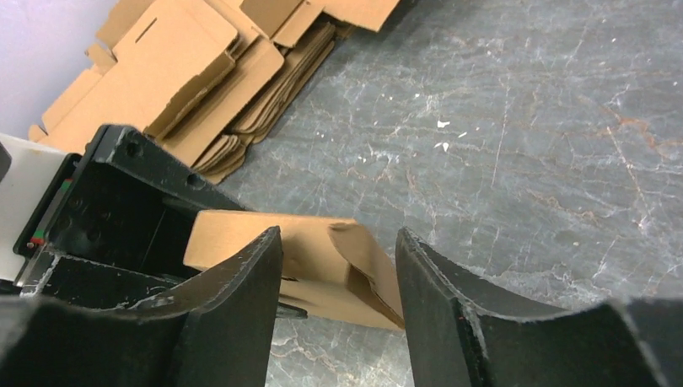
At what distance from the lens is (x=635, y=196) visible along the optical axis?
0.235 m

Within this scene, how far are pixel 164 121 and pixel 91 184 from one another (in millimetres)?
270

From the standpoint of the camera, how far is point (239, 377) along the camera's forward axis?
84 mm

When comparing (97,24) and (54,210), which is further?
(97,24)

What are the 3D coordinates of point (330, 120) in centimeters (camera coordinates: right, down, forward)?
(-1.2, -7.5, 37.7)

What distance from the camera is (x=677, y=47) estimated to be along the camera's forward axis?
0.277 m

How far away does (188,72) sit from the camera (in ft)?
1.472

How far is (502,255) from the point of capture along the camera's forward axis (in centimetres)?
24.8

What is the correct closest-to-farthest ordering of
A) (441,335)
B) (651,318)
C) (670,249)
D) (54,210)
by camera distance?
(651,318) → (441,335) → (54,210) → (670,249)

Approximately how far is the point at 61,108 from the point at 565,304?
0.677 metres

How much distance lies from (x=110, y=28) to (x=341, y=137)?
461mm

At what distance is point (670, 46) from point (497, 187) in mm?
175

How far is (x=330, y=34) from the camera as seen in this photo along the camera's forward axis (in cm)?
42.0

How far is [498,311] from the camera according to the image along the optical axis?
0.213 ft

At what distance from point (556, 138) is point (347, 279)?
0.732 ft

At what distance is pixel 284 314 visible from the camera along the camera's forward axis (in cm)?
19.9

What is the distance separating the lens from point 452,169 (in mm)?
295

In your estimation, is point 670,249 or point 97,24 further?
point 97,24

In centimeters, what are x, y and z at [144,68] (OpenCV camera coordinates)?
(-27.9, -17.7, 51.4)

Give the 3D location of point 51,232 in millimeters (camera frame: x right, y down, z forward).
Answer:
(-121, 16, 151)

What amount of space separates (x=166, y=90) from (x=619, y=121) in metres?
0.473

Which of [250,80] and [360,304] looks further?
[250,80]

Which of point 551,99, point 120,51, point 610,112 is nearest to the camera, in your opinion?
point 610,112
